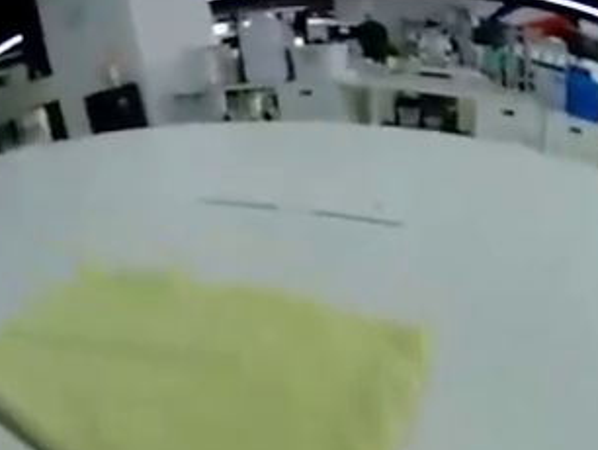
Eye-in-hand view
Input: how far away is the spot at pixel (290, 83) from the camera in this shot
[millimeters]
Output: about 2475 millimeters
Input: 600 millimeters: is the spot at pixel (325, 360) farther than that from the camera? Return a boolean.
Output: false
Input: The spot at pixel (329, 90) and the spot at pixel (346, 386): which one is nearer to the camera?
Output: the spot at pixel (346, 386)
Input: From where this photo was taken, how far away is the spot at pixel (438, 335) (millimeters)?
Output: about 318 millimeters
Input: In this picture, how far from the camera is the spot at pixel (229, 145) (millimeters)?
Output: about 923 millimeters
